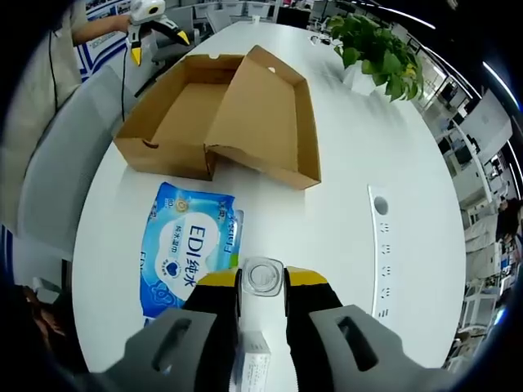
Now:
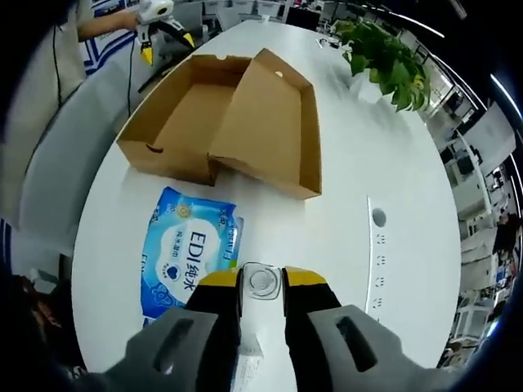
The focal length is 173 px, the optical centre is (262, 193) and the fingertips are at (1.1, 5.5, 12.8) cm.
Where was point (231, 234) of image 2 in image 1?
[231, 226]
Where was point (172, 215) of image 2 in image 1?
[170, 210]
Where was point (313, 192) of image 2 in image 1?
[313, 180]
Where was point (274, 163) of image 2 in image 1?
[271, 154]
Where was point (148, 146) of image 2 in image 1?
[144, 142]
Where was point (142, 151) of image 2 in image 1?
[139, 148]
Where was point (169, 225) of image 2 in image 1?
[167, 221]
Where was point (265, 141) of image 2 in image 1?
[262, 133]
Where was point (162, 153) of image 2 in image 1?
[158, 148]
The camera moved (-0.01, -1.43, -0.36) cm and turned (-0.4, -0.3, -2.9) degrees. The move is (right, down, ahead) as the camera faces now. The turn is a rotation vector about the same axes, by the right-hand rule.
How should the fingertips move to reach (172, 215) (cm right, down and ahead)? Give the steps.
Same point in image 1: (170, 210)
Lens distortion: too large to triangulate
Estimated depth ≈ 20.0 cm
Right of the camera ≈ -11.6 cm
Down from the camera ≈ 2.9 cm
Offset = (right, down, depth) - fingertips = (-11.6, 2.9, 20.0) - (1.1, 5.5, 12.8) = (-12.7, -2.6, 7.2) cm
Between the fingers? no
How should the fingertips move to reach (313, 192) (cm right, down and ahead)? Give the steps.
Same point in image 1: (313, 180)
Lens distortion: small
Corrected for the turn = (313, 180) rotated by (0.4, 0.3, 2.9) degrees = (315, 181)
Disparity in y = 181 - 192 = -11 px
Pixels from centre = 181 - 193 = -12 px
Depth = (focal length * move down - pixels from centre * move ahead) / disparity = (173 * (-1.43) - (-12) * (-0.36)) / (-11) = (-247.39 - 4.32) / (-11) = -251.71 / (-11) = 22.9 cm
Right of the camera ≈ 7.0 cm
Down from the camera ≈ -0.1 cm
Offset = (right, down, depth) - fingertips = (7.0, -0.1, 22.9) - (1.1, 5.5, 12.8) = (5.9, -5.6, 10.1) cm
Between the fingers? no
